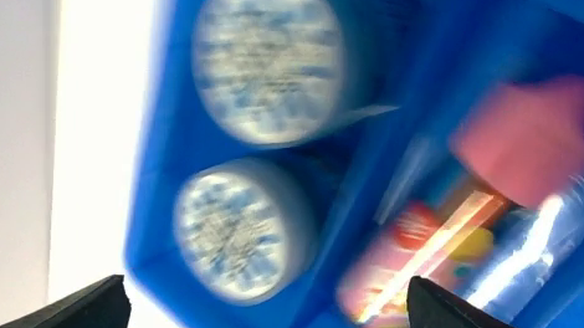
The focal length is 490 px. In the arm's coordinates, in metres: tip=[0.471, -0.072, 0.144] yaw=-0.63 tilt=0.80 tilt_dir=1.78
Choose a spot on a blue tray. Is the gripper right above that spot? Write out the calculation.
Blue tray: at (511, 9)
Spot straight below the gripper: (404, 207)
Offset right in the image: about 0.028 m
Offset up in the image: about 0.082 m
Image right, in the arm's axes = (cos(yaw), sin(yaw)) = (cos(-0.63), sin(-0.63)) = (0.808, -0.589)
Image up, in the arm's axes = (-sin(yaw), cos(yaw)) = (0.589, 0.808)
Move = offset right * image right + offset up * image up = 0.028 * (0.808, -0.589) + 0.082 * (0.589, 0.808) = (0.071, 0.050) m
Goal = tip + move = (0.471, -0.072) + (0.071, 0.050) = (0.542, -0.022) m
Distance to move = sqrt(0.071^2 + 0.050^2) = 0.087 m
Lined up (within 0.02 m)? 0.087 >= 0.02, so no
